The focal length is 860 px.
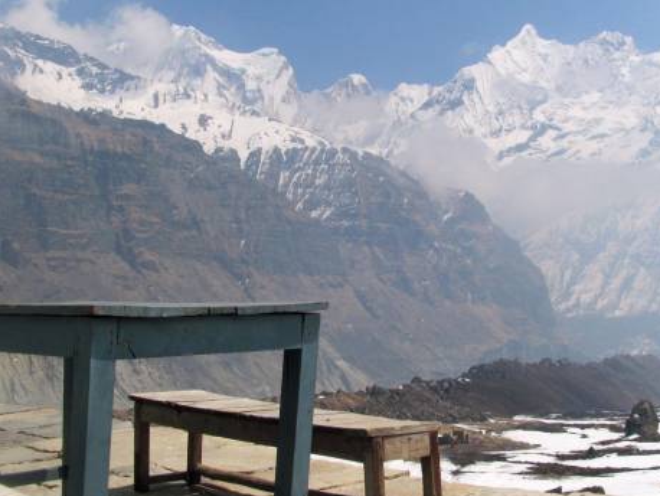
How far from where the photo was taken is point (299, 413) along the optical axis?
3138 millimetres

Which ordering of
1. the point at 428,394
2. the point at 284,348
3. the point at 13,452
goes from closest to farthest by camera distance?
1. the point at 284,348
2. the point at 13,452
3. the point at 428,394

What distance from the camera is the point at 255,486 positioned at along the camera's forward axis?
14.8 feet

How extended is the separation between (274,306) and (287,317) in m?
0.15

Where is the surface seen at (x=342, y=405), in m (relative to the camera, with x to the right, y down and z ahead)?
(0.60, 7.55, 41.40)

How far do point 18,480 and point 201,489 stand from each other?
996 millimetres

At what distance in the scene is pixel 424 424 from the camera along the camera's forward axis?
3675 mm

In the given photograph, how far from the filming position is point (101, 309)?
2.50 meters

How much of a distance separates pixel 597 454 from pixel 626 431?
36.6 ft

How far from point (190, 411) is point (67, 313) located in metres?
1.65

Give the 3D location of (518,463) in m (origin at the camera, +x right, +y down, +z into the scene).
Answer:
(6.72, 7.70, 30.71)

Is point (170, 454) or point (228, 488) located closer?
point (228, 488)

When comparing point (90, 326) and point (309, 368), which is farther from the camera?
point (309, 368)

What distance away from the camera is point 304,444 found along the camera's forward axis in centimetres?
316

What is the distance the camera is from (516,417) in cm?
6170

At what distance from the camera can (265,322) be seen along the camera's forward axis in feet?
9.94

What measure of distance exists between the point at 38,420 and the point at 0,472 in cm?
264

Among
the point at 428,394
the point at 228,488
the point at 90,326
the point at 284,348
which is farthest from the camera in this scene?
the point at 428,394

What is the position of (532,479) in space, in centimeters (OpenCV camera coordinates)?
(602, 688, 2555)

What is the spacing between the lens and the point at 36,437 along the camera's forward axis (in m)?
6.52

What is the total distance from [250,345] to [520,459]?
1243 inches

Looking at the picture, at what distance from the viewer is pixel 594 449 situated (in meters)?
36.7

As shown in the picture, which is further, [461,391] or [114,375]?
[461,391]
